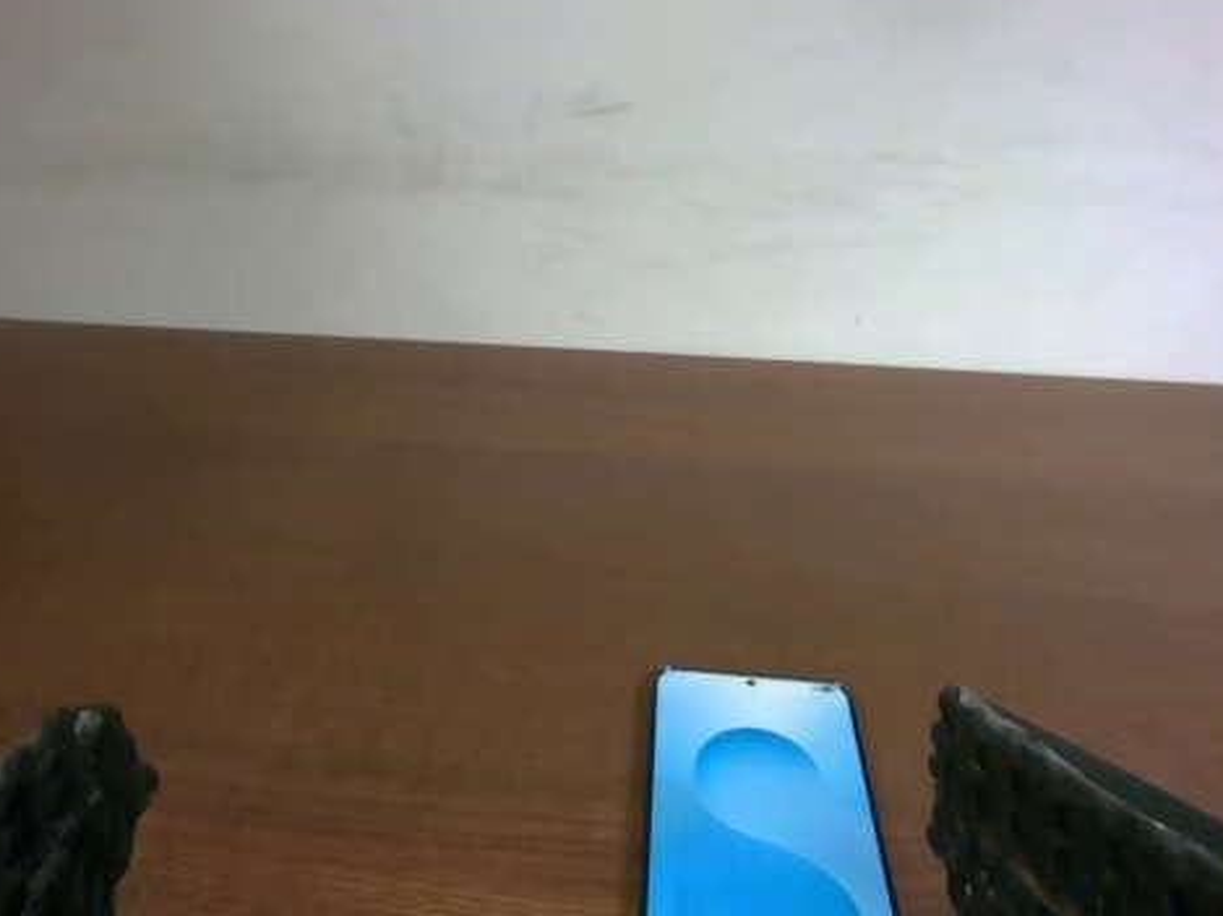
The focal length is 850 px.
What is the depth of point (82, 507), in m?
0.442
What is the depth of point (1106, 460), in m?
0.490
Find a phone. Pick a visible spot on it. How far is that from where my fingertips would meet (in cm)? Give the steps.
Where the fingertips would meet: at (535, 748), depth ≈ 9.5 cm
Phone: at (765, 846), depth ≈ 26.8 cm
Ahead = object depth − fingertip depth = 26.8 − 9.5 = 17.3 cm
Right of the fingertips ≈ 7.1 cm
Down from the fingertips ≈ 9.3 cm
Straight-line distance = √(ahead² + right² + down²) = √(17.3² + 7.1² + 9.3²) = 20.9 cm
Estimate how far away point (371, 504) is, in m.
0.446
